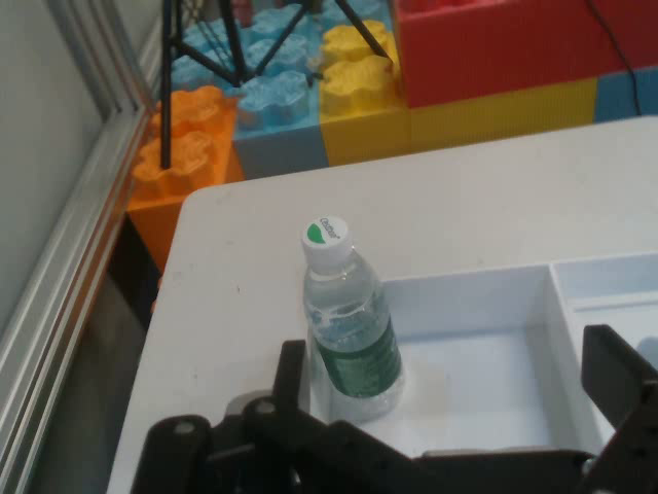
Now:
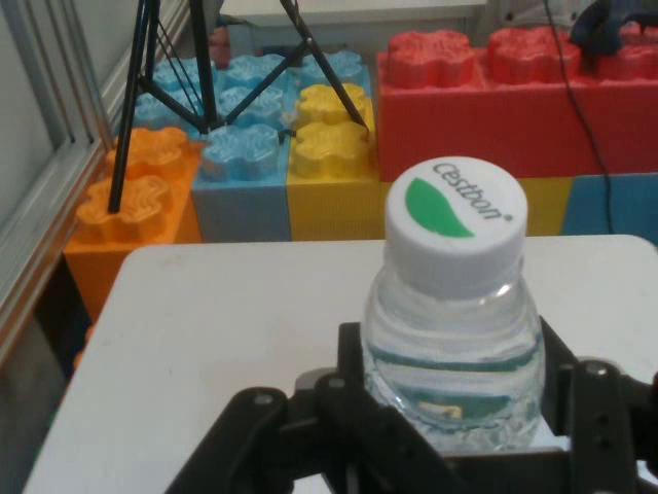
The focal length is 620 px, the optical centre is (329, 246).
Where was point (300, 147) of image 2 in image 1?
[329, 86]
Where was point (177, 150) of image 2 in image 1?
[215, 106]
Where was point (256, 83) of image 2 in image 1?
[280, 33]
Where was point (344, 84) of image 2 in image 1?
[365, 21]
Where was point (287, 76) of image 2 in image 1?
[309, 23]
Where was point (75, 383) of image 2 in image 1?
[156, 306]
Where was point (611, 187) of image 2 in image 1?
[636, 82]
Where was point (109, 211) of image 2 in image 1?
[162, 168]
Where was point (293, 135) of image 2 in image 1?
[321, 77]
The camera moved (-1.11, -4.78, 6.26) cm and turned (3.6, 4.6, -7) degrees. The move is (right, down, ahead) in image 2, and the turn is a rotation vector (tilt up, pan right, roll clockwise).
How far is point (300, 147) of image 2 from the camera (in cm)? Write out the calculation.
In image 1: (329, 86)
Lens distortion: small
Corrected for the turn = (329, 86) rotated by (-3.6, -4.6, 7) degrees = (297, 125)
Disparity in y = 125 - 147 = -22 px
Pixels from centre = 125 - 246 = -121 px
Depth = (focal length * move down - pixels from centre * move ahead) / disparity = (620 * (-4.78) - (-121) * 6.26) / (-22) = (-2963.6 - (-757.46)) / (-22) = -2206.14 / (-22) = 100.3 cm
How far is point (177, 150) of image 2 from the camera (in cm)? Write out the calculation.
In image 1: (215, 106)
Lens distortion: small
Corrected for the turn = (215, 106) rotated by (-3.6, -4.6, 7) degrees = (180, 128)
Disparity in y = 128 - 150 = -22 px
Pixels from centre = 128 - 246 = -118 px
Depth = (focal length * move down - pixels from centre * move ahead) / disparity = (620 * (-4.78) - (-118) * 6.26) / (-22) = (-2963.6 - (-738.68)) / (-22) = -2224.92 / (-22) = 101.1 cm
